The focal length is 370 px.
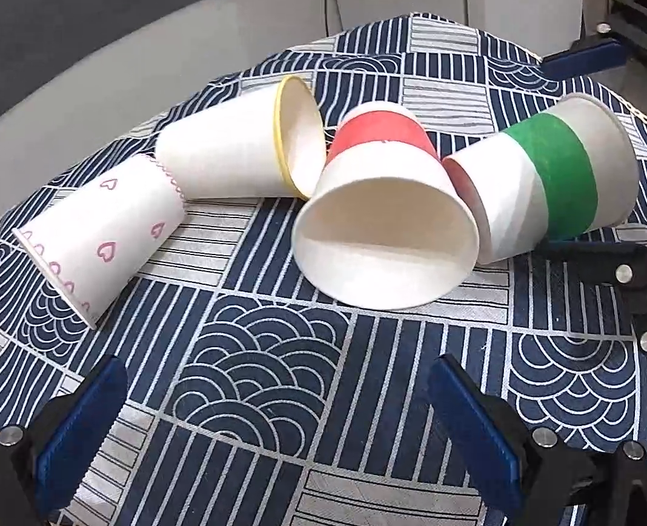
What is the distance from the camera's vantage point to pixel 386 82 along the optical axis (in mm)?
283

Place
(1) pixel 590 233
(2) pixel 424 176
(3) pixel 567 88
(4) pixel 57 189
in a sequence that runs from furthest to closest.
(4) pixel 57 189, (3) pixel 567 88, (1) pixel 590 233, (2) pixel 424 176

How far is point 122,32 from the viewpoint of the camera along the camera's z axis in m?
0.627

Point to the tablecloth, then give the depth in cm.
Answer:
(265, 386), 15.7 cm

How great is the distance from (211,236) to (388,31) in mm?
287

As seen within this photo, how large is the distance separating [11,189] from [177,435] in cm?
96.5

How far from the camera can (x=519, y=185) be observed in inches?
5.32

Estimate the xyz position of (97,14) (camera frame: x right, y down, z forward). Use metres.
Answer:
(-0.473, -0.547, 0.563)

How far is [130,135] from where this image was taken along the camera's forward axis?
1.042 feet

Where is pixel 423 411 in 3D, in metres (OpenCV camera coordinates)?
(0.042, 0.060, 0.140)

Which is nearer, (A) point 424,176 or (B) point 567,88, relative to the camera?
(A) point 424,176

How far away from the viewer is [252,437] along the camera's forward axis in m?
0.143

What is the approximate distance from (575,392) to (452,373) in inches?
3.30

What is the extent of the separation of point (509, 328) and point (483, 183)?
66mm

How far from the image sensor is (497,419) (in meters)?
0.079

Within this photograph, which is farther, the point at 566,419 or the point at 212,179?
the point at 212,179

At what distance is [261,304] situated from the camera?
182 mm

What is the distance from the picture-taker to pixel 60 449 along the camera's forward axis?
0.198ft
